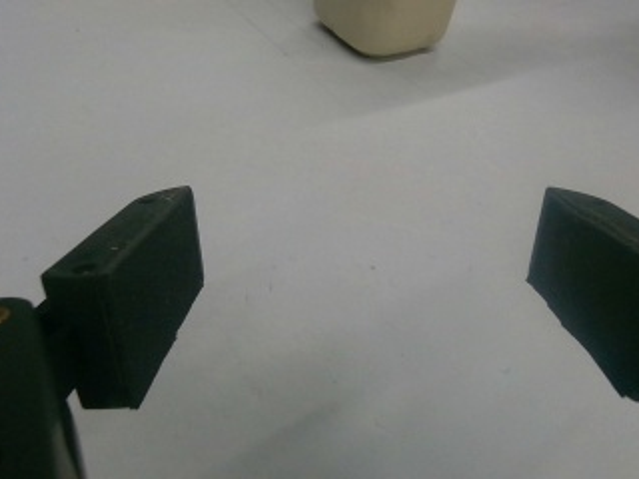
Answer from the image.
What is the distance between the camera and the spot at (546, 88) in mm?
302 millimeters.
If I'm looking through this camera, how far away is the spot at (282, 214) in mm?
193 millimeters.
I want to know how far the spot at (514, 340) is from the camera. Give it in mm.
161 millimeters.
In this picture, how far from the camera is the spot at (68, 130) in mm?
217 millimeters.
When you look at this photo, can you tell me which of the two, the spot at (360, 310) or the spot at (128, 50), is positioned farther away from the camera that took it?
The spot at (128, 50).
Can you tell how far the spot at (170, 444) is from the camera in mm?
128 millimeters.
